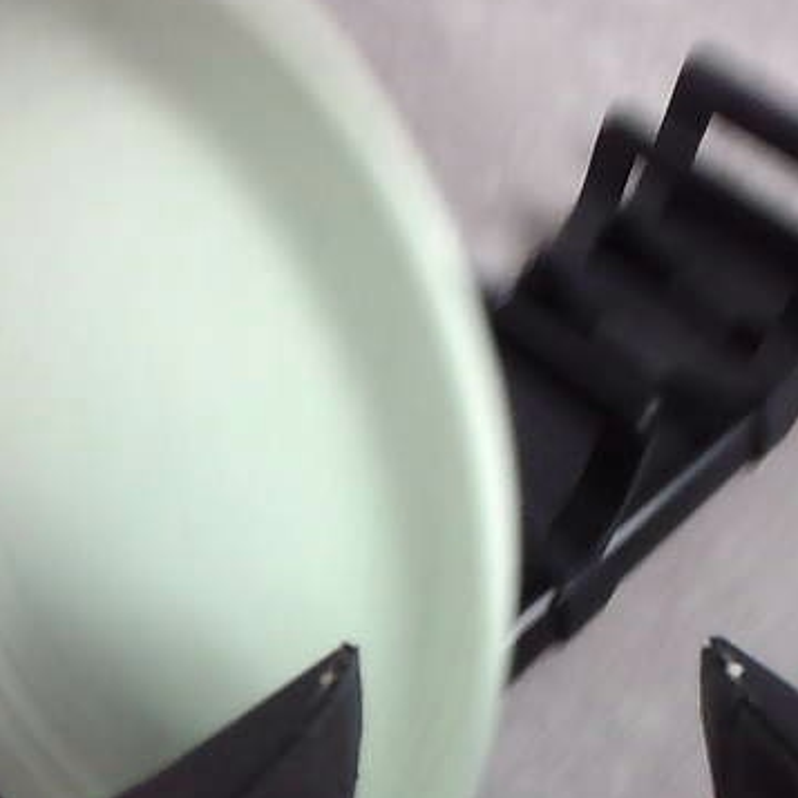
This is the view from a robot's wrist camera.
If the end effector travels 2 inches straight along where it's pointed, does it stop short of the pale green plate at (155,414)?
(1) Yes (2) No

1

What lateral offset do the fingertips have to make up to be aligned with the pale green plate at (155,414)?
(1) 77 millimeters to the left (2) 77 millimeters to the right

1

